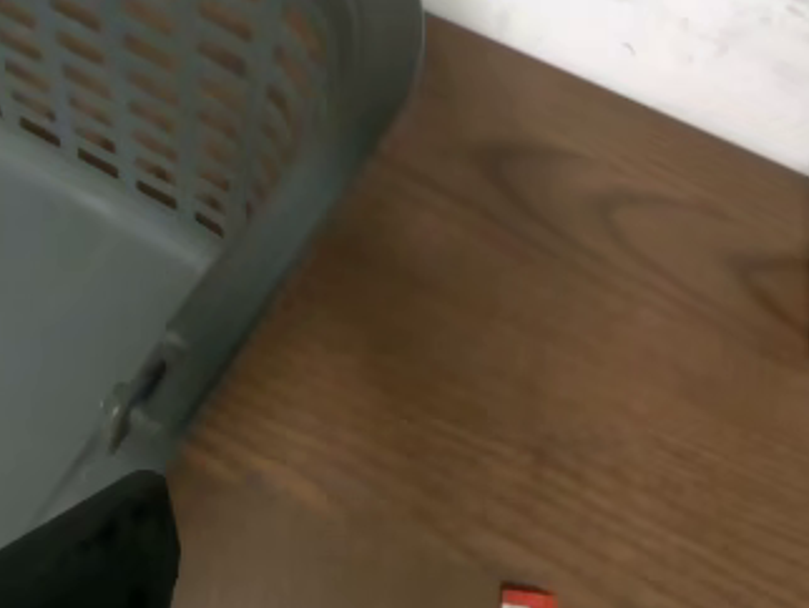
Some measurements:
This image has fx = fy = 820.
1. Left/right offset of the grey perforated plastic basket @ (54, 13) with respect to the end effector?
left 20.3 cm
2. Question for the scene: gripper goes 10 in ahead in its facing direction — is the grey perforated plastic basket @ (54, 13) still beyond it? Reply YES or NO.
YES
